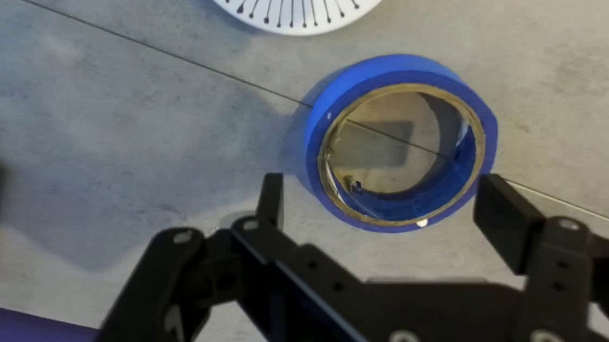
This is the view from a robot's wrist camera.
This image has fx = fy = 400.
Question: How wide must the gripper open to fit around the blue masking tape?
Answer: About 9.3 centimeters

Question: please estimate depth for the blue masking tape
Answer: About 22.9 centimeters

